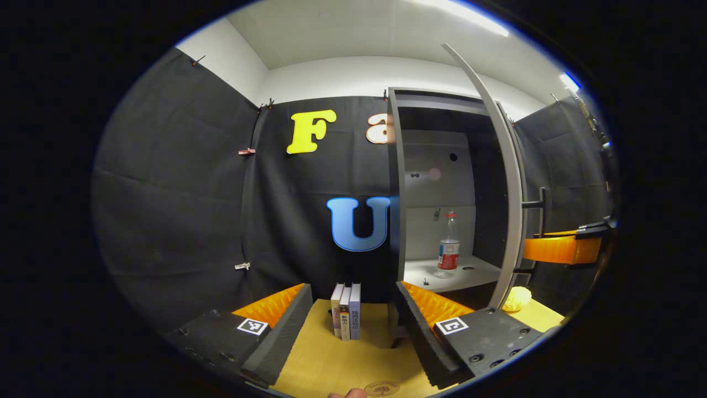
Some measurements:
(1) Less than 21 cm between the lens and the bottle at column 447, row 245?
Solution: No
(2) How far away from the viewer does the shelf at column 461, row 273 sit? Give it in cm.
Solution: 44.1 cm
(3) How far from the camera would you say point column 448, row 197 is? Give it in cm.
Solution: 62.9 cm
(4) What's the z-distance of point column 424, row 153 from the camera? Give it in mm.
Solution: 651 mm
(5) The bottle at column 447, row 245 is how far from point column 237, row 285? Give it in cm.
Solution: 101.8 cm
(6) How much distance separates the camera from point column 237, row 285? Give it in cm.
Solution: 71.5 cm
